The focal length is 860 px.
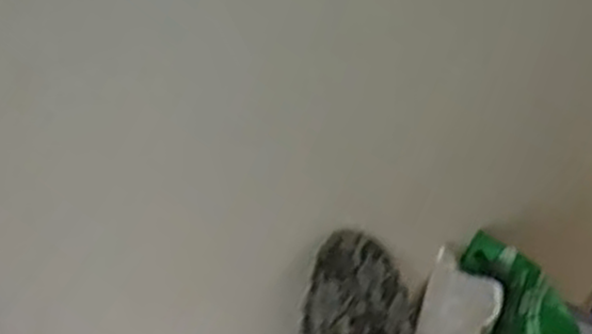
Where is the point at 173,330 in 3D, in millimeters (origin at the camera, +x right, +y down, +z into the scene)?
(-133, 178, 939)

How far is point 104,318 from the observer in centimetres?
88.7

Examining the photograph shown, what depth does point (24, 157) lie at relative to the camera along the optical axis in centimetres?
78.2

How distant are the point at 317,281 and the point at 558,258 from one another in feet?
3.407

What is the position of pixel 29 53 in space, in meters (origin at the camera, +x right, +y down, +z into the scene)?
(-0.222, -0.094, 0.749)

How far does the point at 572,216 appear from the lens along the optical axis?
188.8cm

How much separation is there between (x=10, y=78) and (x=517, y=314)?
3.126 ft

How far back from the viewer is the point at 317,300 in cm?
103.0

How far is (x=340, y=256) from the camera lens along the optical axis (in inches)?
42.88

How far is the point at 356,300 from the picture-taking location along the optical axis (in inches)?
44.72

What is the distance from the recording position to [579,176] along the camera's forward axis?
6.079ft

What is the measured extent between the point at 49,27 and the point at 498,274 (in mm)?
921

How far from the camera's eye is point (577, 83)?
1708 mm

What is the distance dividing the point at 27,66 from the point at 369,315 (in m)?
0.604

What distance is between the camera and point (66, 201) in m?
0.828

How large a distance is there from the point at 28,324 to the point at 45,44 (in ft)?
0.878

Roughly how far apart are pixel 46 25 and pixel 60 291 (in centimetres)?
25.6

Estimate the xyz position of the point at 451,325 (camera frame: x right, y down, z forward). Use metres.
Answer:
(0.240, 0.245, 1.297)
